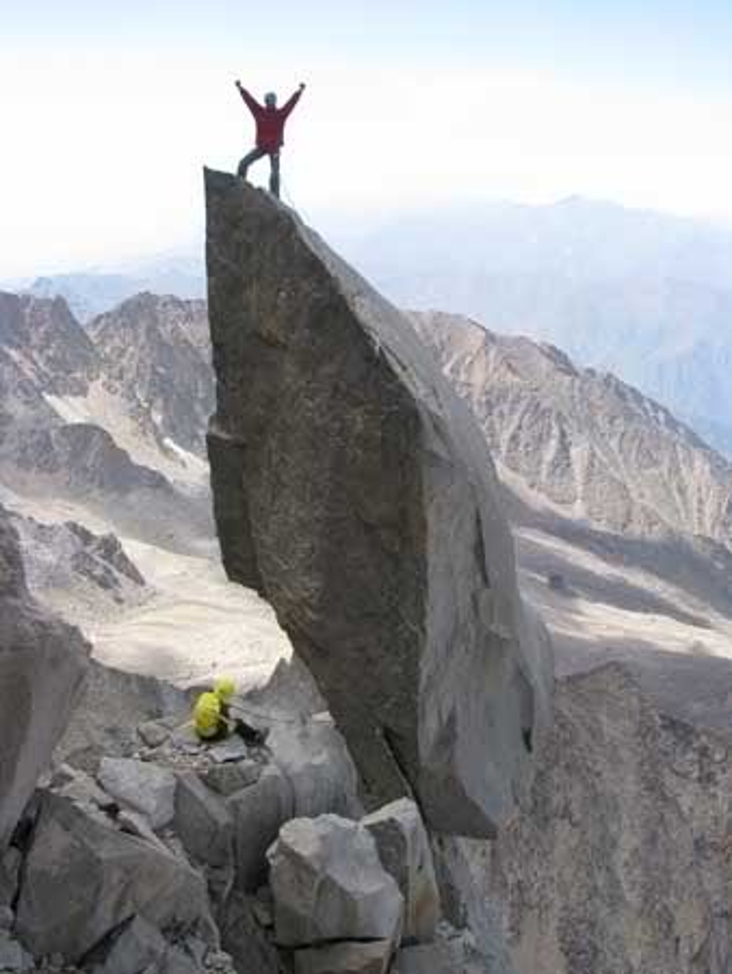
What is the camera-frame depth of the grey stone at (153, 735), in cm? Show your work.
Edges: (136, 732), (171, 732)
Actual span parallel to the image plane ≈ 39.8 cm
Apparent span = 171 - 136 = 35 px
Focal length ≈ 1150 px
Distance from the camera = focal length × actual span / apparent span = 1150 × 39.8 / 35 = 1307.7 cm
